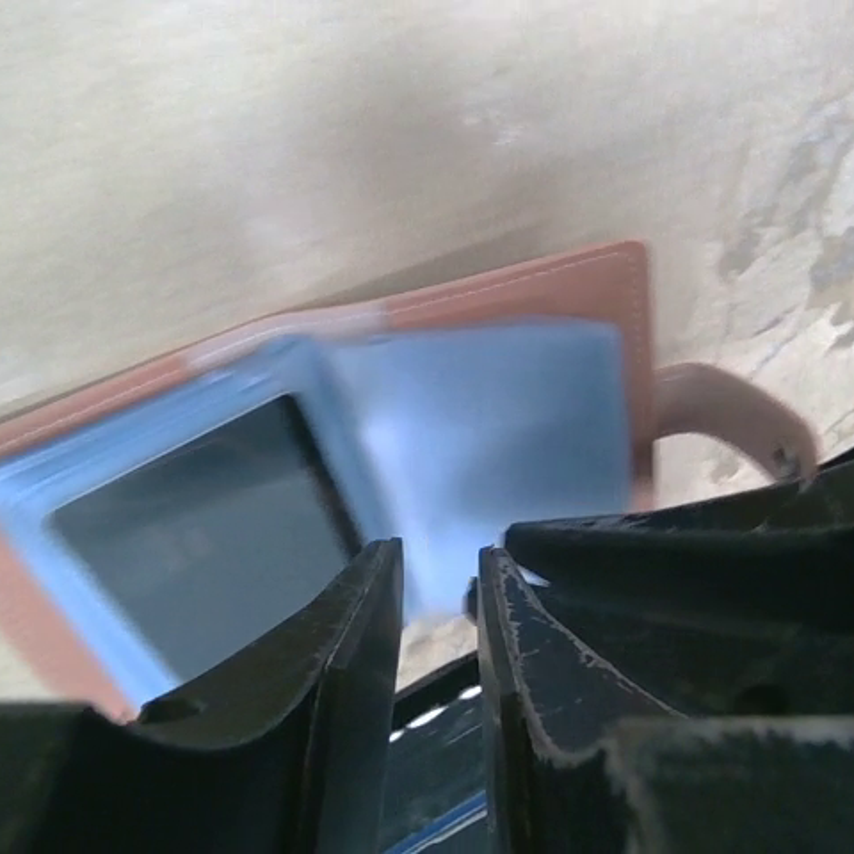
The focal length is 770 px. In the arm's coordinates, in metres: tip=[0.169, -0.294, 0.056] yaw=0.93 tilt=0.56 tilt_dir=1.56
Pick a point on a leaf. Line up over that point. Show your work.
Leaf: at (499, 436)
Where the gripper would land: (365, 458)
Error right in the picture ~ 0.034 m
Error up in the picture ~ 0.000 m
Picture right, in the arm's axes = (cos(yaw), sin(yaw)) = (cos(0.93), sin(0.93)) = (0.598, 0.802)
Picture up, in the arm's axes = (-sin(yaw), cos(yaw)) = (-0.802, 0.598)
Move = error right * picture right + error up * picture up = 0.034 * (0.598, 0.802) + 0.000 * (-0.802, 0.598) = (0.020, 0.027) m
Goal = tip + move = (0.169, -0.294) + (0.020, 0.027) = (0.189, -0.267) m
Length of the move = sqrt(0.020**2 + 0.027**2) = 0.034 m
Already lined up (within 0.02 m)? 0.034 >= 0.02, so no
